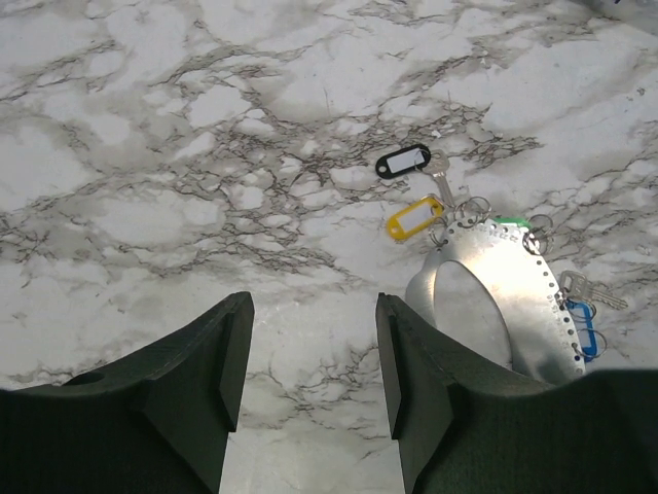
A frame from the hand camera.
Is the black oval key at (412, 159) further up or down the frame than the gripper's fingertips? In the frame, the black oval key at (412, 159) appears further up.
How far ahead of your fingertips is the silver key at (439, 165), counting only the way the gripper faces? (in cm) 19.8 centimetres forward.
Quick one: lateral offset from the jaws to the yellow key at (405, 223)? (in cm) It's 6.8 centimetres right.
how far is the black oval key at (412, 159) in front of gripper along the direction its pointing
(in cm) About 20.1 centimetres, forward only.
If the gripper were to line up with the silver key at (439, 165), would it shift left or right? Right!
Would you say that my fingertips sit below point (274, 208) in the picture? Yes.
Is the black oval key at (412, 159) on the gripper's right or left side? Pretty sure it's right.
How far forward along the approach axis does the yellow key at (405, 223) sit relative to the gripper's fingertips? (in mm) That'd be 152 millimetres.
